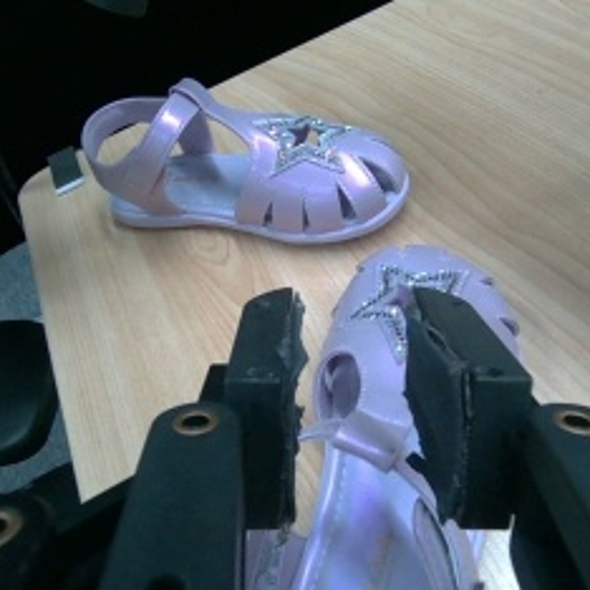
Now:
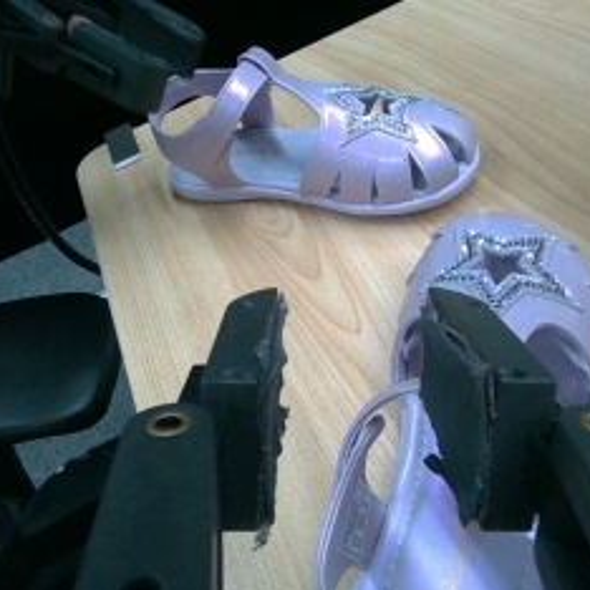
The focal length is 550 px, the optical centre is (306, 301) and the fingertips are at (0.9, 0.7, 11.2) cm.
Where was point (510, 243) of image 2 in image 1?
[424, 278]
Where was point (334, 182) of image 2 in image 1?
[267, 211]
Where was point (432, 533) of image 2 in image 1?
[348, 566]
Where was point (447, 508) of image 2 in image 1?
[363, 541]
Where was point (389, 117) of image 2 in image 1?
[318, 148]
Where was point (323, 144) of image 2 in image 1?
[255, 174]
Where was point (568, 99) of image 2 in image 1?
[497, 126]
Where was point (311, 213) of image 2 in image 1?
[248, 240]
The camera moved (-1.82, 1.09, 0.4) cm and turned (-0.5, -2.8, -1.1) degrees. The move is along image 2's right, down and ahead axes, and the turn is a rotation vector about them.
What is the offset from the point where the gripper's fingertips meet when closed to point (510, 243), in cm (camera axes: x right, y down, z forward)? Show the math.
Match in image 1: (424, 278)
Lens distortion: small
Without the rotation = (424, 278) rotated by (0.5, 2.8, 1.1) degrees = (453, 275)
Shift in x = 453 - 510 = -57 px
Pixels from centre = 453 - 306 = 147 px
Depth = (focal length × move right - pixels from centre × move ahead) / shift = (550 × (-1.82) - 147 × 0.4) / (-57) = (-1001 - 58.8) / (-57) = -1059.8 / (-57) = 18.6 cm
Right of the camera = (x - centre x) × depth / focal length = (510 - 306) × 18.6 / 550 = 6.9 cm
Down from the camera = (y - centre y) × depth / focal length = (243 - 301) × 18.6 / 550 = -2.0 cm
From the fingertips = (right, down, depth) - fingertips = (6.9, -2.0, 18.6) - (0.9, 0.7, 11.2) = (6.0, -2.7, 7.4) cm
Is that point where the fingertips would close? no
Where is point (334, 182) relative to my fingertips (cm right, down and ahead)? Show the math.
Match in image 1: (267, 211)
Lens distortion: small
Without the rotation = (267, 211) rotated by (0.5, 2.8, 1.1) degrees = (296, 206)
Shift in x = 296 - 334 = -38 px
Pixels from centre = 296 - 306 = -10 px
Depth = (focal length × move right - pixels from centre × move ahead) / shift = (550 × (-1.82) - (-10) × 0.4) / (-38) = (-1001 - (-4)) / (-38) = -997 / (-38) = 26.2 cm
Right of the camera = (x - centre x) × depth / focal length = (334 - 306) × 26.2 / 550 = 1.3 cm
Down from the camera = (y - centre y) × depth / focal length = (182 - 301) × 26.2 / 550 = -5.7 cm
From the fingertips = (right, down, depth) - fingertips = (1.3, -5.7, 26.2) - (0.9, 0.7, 11.2) = (0.4, -6.4, 15.0) cm
Is that point where the fingertips would close? no
